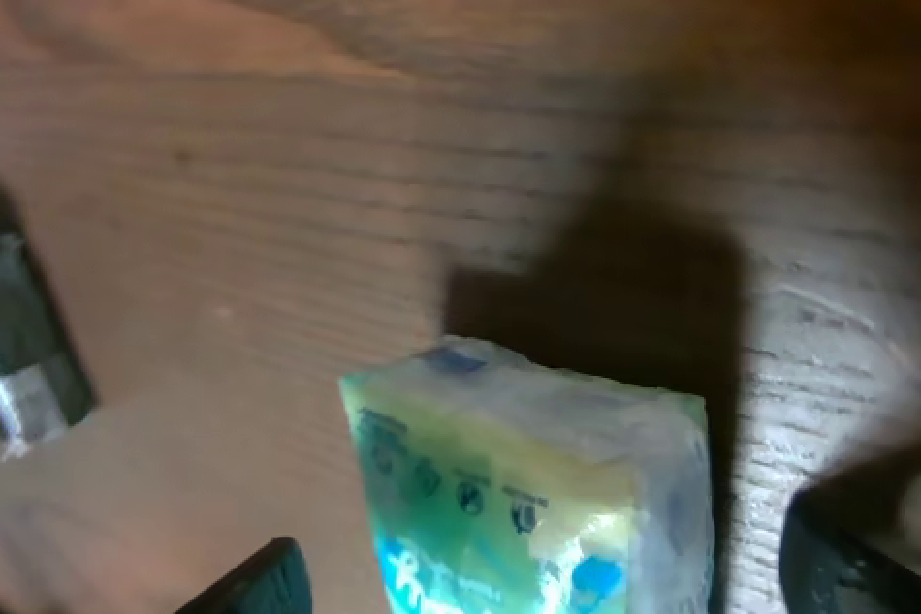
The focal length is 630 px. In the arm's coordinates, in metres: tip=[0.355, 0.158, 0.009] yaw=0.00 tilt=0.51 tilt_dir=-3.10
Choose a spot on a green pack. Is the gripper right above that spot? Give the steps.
Green pack: at (534, 523)
Where the gripper would land: (526, 576)
Gap right in the image ≈ 0.006 m
Gap up in the image ≈ 0.018 m
Image right, in the arm's axes = (cos(yaw), sin(yaw)) = (cos(0.00), sin(0.00)) = (1.000, 0.000)
Image up, in the arm's axes = (-sin(yaw), cos(yaw)) = (0.000, 1.000)
Move = gap right · image right + gap up · image up = 0.006 · (1.000, 0.000) + 0.018 · (0.000, 1.000) = (0.006, 0.018) m
Target = tip + move = (0.355, 0.158) + (0.006, 0.018) = (0.361, 0.176) m
Length of the move = √(0.006² + 0.018²) = 0.019 m
Lined up (within 0.02 m)? 0.019 < 0.02, so yes
